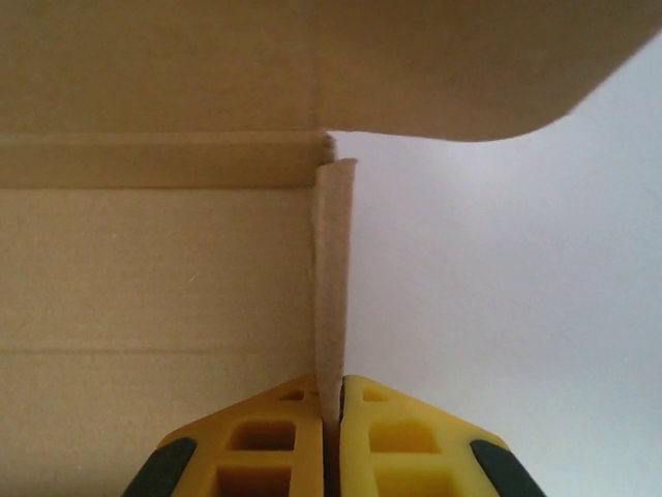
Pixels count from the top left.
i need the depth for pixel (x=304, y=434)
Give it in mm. 67 mm
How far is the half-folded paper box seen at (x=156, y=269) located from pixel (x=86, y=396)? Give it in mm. 42 mm
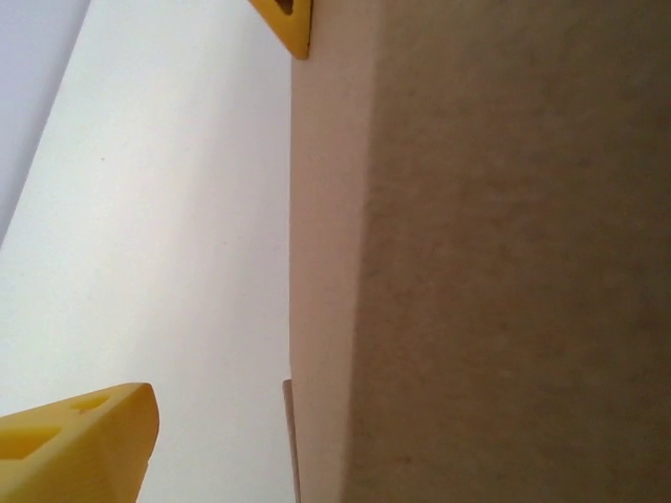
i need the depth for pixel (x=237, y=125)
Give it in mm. 279 mm
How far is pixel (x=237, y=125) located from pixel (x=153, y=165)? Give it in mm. 79 mm
